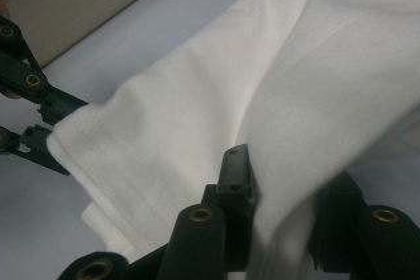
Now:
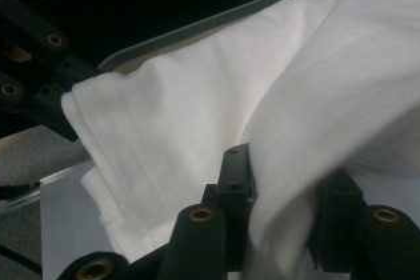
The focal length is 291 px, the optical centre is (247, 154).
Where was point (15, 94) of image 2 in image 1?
moved
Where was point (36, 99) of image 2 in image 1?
moved
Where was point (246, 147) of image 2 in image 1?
moved
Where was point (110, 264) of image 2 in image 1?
on the gripper
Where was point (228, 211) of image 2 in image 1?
on the gripper
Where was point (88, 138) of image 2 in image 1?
moved
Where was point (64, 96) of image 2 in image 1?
moved
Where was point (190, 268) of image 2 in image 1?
on the gripper
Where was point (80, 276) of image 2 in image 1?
on the gripper
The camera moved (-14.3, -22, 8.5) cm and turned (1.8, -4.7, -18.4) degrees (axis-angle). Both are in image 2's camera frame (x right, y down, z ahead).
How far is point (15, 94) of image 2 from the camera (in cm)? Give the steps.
Match in image 1: it moved, so can't triangulate
Depth by eye ≈ 11.6 cm
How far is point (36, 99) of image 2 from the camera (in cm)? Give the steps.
Match in image 1: it moved, so can't triangulate
Depth by eye ≈ 11.9 cm
